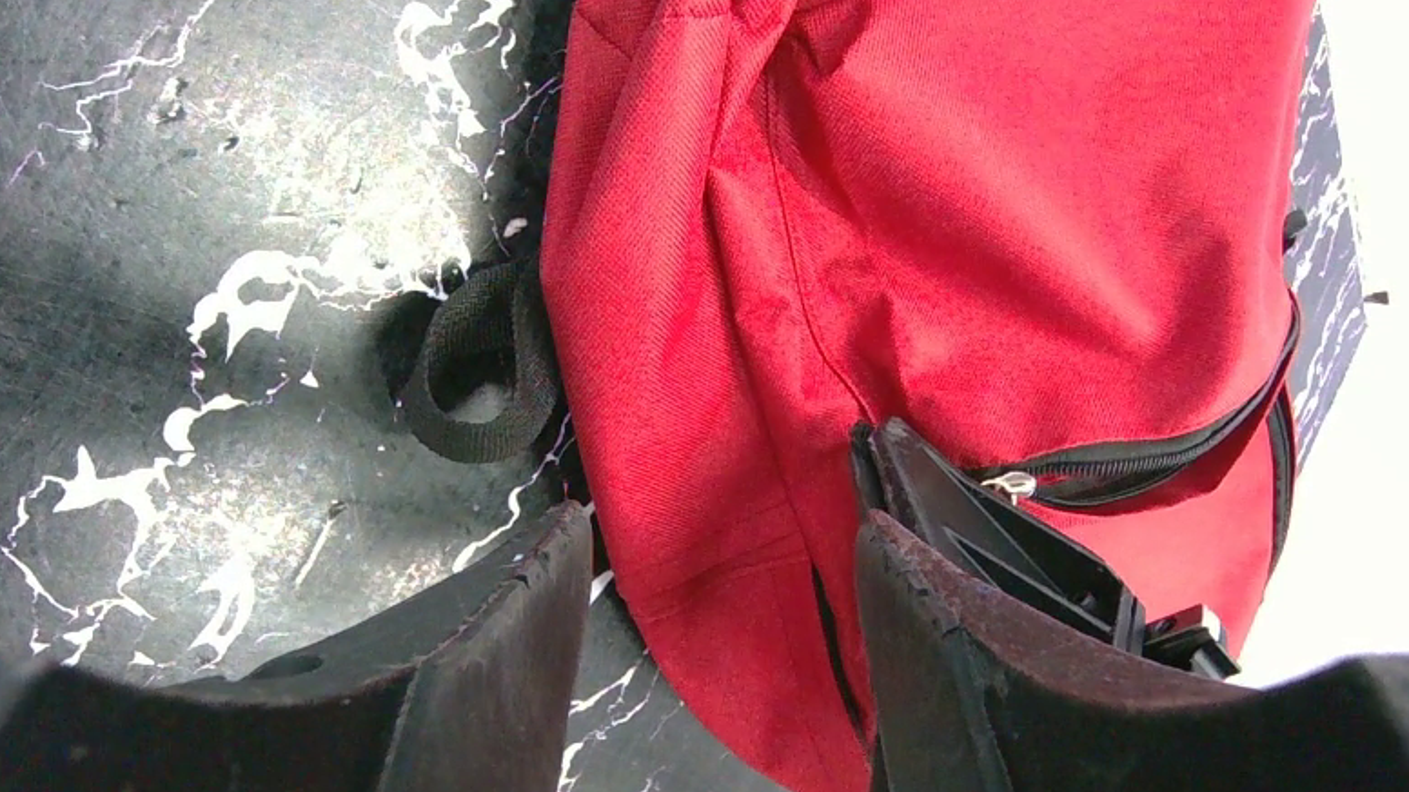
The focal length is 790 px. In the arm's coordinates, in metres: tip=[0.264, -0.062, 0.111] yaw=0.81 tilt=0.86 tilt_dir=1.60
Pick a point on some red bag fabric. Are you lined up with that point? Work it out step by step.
Red bag fabric: at (919, 197)
Going straight down, the gripper lands at: (540, 431)
Offset right in the picture ≈ 0.091 m
Offset up in the picture ≈ 0.059 m
Picture right, in the arm's axes = (cos(yaw), sin(yaw)) = (cos(0.81), sin(0.81)) = (0.689, 0.724)
Picture up, in the arm's axes = (-sin(yaw), cos(yaw)) = (-0.724, 0.689)
Move = offset right · picture right + offset up · picture up = 0.091 · (0.689, 0.724) + 0.059 · (-0.724, 0.689) = (0.020, 0.107) m
Target = tip + move = (0.264, -0.062) + (0.020, 0.107) = (0.284, 0.045) m
Distance to move = √(0.020² + 0.107²) = 0.109 m
Lined up (within 0.02 m)? 0.109 ≥ 0.02, so no
